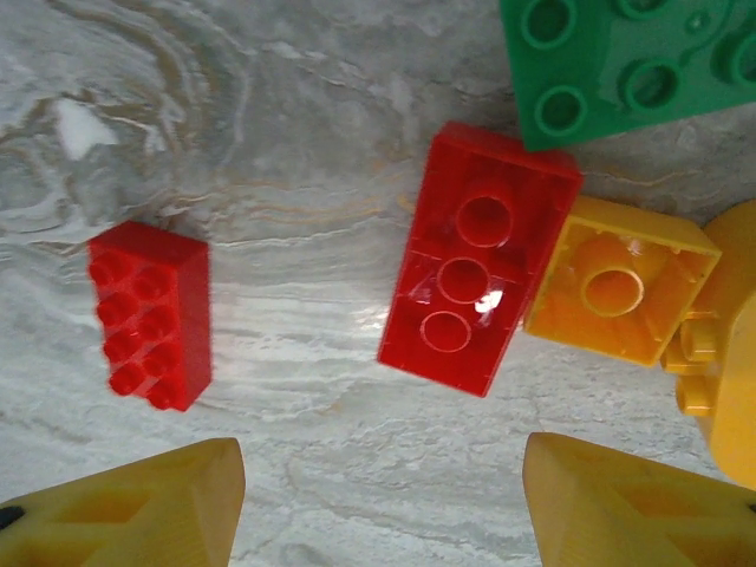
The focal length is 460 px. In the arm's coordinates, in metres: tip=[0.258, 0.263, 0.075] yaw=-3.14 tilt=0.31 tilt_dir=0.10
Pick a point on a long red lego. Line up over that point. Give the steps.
Long red lego: pixel (494, 201)
Spot straight below the gripper: (424, 356)
Gap right in the picture ~ 0.014 m
Gap up in the picture ~ 0.044 m
Picture right, in the arm's axes = (cos(yaw), sin(yaw)) = (cos(-3.14), sin(-3.14)) = (-1.000, -0.002)
Picture up, in the arm's axes = (-sin(yaw), cos(yaw)) = (0.002, -1.000)
Move = gap right * picture right + gap up * picture up = 0.014 * (-1.000, -0.002) + 0.044 * (0.002, -1.000) = (-0.014, -0.044) m
Goal = tip + move = (0.258, 0.263) + (-0.014, -0.044) = (0.244, 0.219) m
Length of the move = sqrt((-0.014)**2 + (-0.044)**2) = 0.046 m
Lined up already (within 0.02 m)? 0.046 >= 0.02, so no
